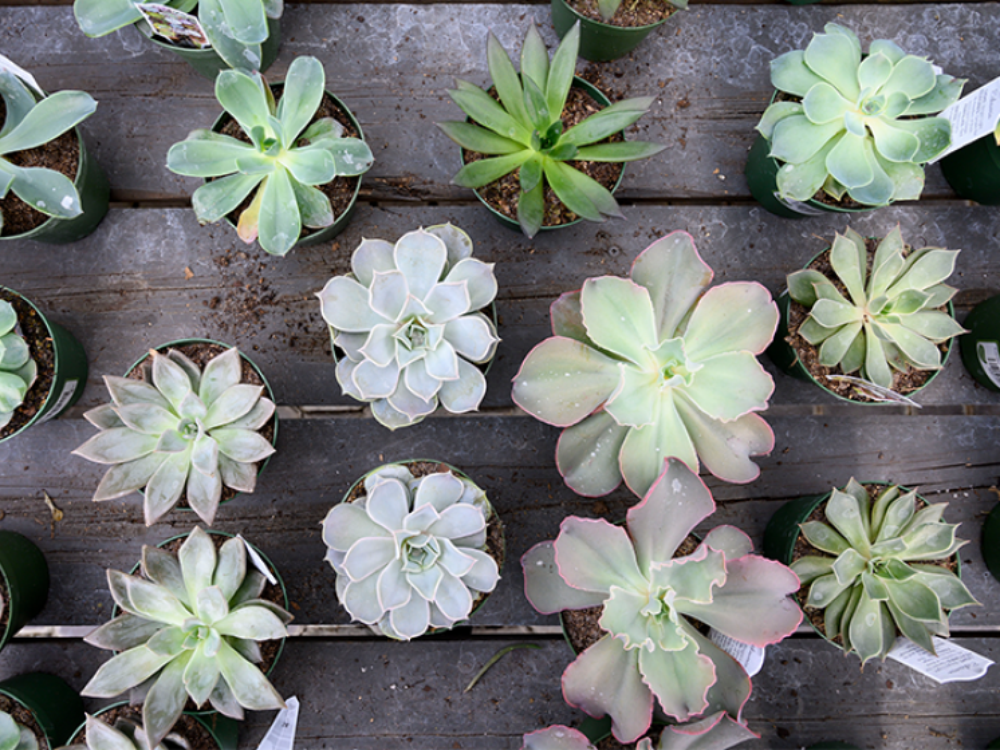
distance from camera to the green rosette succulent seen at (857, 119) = 0.50 m
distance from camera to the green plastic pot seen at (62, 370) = 0.53 m
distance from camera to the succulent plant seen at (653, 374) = 0.49 m
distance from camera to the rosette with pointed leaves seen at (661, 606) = 0.46 m
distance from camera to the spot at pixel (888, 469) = 0.57 m
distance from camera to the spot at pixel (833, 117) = 0.50 m
